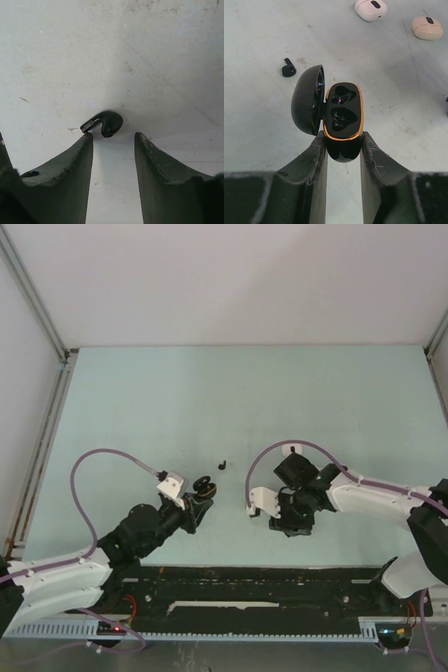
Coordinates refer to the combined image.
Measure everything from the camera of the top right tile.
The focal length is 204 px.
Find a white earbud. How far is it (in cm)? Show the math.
Location: (371, 8)
Edges: (355, 9), (387, 9)
Span in pixels = 387 - 355 = 32 px
True span ≈ 5.5 cm
Distance from the camera = focal length × true span / span in pixels = 204 × 5.5 / 32 = 35.1 cm
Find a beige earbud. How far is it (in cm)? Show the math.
Location: (427, 28)
Edges: (411, 28), (442, 28)
Span in pixels = 442 - 411 = 31 px
True span ≈ 5.3 cm
Distance from the camera = focal length × true span / span in pixels = 204 × 5.3 / 31 = 34.9 cm
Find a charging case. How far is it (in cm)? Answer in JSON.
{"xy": [342, 111], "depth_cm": 11.8}
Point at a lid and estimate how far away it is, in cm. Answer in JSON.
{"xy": [307, 98], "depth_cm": 10.4}
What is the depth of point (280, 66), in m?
0.264
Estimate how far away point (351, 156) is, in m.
0.118
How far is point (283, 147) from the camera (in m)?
0.216
